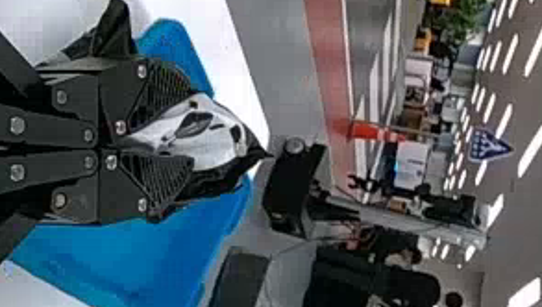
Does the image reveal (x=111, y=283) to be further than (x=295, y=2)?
No

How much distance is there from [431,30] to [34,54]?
37.155 feet

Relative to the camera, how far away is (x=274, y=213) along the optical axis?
2.78 metres

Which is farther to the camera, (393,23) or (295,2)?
(393,23)

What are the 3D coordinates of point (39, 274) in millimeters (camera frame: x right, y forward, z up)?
(-167, 312, -89)

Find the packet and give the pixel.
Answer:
(209,143)

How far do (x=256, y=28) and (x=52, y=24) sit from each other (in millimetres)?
2081

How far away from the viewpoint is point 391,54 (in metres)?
7.16

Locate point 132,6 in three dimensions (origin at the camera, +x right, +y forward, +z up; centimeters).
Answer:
(-14.3, 43.1, 15.3)

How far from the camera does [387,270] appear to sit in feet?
13.60

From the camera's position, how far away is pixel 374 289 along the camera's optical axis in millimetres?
4162

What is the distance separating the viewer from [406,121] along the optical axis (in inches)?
387.03

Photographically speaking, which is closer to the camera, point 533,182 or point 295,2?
point 295,2

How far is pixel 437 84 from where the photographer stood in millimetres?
10132

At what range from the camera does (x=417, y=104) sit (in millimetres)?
9725

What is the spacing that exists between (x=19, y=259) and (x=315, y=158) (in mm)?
2644

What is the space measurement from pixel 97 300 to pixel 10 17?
245 mm

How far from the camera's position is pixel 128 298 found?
0.50 meters
